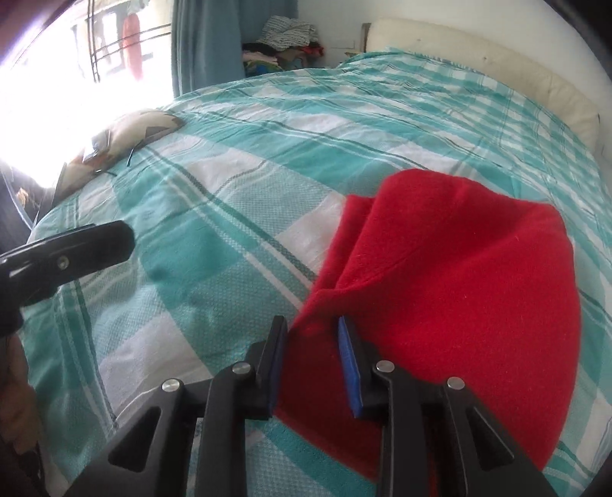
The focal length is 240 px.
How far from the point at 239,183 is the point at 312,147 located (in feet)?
0.327

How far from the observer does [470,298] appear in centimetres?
10.8

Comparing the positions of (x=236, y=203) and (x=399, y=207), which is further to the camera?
(x=236, y=203)

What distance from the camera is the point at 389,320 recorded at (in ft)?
0.374

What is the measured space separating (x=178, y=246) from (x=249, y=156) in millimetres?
144

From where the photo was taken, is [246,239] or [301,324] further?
[246,239]

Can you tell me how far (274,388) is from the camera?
7.2 centimetres

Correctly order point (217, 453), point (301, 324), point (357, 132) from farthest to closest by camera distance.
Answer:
point (357, 132), point (301, 324), point (217, 453)

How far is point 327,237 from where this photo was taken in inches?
6.92

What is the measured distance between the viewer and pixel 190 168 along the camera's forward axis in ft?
0.817

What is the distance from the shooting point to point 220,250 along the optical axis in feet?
0.553

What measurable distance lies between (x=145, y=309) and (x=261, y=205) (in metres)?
0.130

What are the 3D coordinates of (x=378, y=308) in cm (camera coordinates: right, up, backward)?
(3.6, -2.4, -11.7)

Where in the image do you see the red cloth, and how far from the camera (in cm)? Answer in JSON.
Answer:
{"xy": [451, 275], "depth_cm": 12.0}

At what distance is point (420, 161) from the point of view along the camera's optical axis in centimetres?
22.8

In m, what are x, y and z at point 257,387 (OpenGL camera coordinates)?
(-0.017, -0.040, -0.067)

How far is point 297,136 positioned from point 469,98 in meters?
1.036

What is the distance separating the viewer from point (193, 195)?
0.217 meters

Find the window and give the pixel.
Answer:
(57,76)
